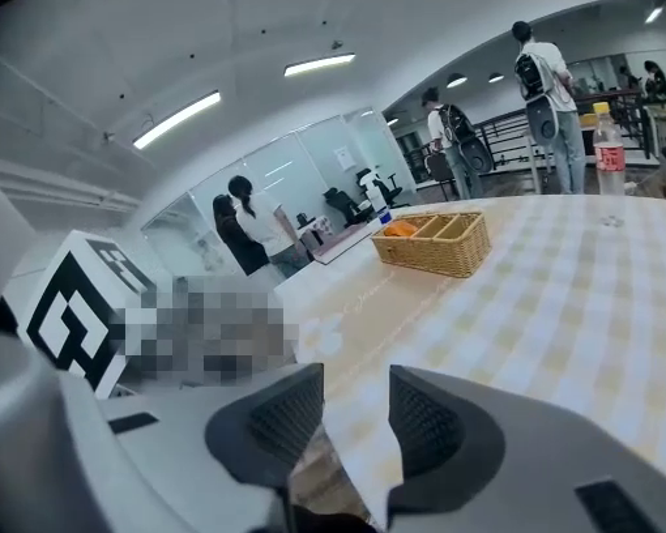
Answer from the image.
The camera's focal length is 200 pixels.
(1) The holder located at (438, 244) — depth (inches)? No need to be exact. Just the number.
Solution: 14
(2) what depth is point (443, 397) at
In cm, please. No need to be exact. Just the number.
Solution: 6
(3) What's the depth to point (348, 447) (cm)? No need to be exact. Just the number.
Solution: 20
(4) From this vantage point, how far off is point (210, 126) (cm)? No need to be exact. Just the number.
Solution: 284
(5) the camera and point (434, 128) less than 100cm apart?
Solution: No
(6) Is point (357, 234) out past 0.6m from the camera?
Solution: Yes
